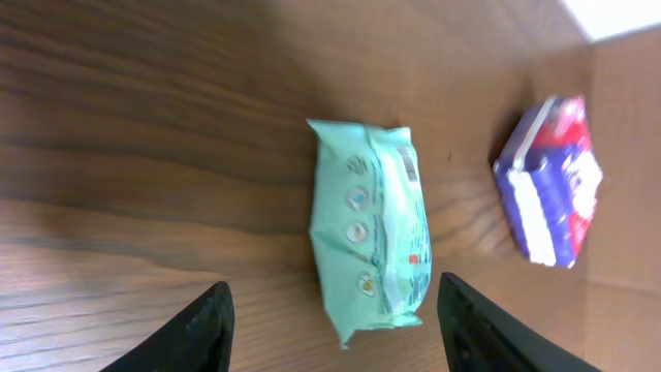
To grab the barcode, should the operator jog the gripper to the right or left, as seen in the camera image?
right
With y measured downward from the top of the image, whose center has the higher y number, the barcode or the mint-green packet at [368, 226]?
the mint-green packet
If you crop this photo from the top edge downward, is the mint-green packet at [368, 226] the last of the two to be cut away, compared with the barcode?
yes
